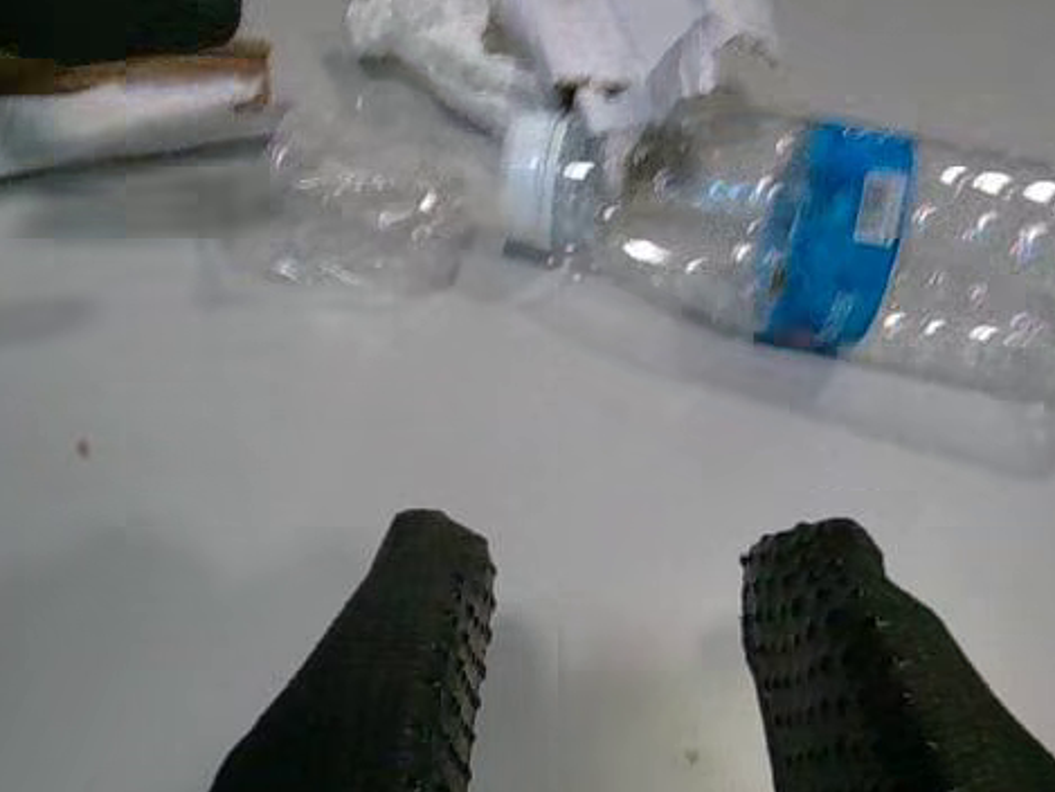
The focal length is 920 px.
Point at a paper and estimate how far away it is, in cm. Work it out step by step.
Location: (635, 41)
Opposite edges: (534, 60), (774, 27)
Size in the image = √((774 - 534)² + (60 - 27)²) = 242 px
Actual size ≈ 7.2 cm
Distance = focal length × actual size / size in the image = 920 × 7.2 / 242 = 27.4 cm
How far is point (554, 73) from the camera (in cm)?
24.9
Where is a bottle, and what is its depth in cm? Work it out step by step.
Location: (1015, 277)
Opposite edges: (823, 353), (867, 130)
Size in the image = √((867 - 823)² + (353 - 130)²) = 227 px
Actual size ≈ 5.0 cm
Distance = focal length × actual size / size in the image = 920 × 5.0 / 227 = 20.3 cm
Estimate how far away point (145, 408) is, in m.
0.183
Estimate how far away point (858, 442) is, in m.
0.205
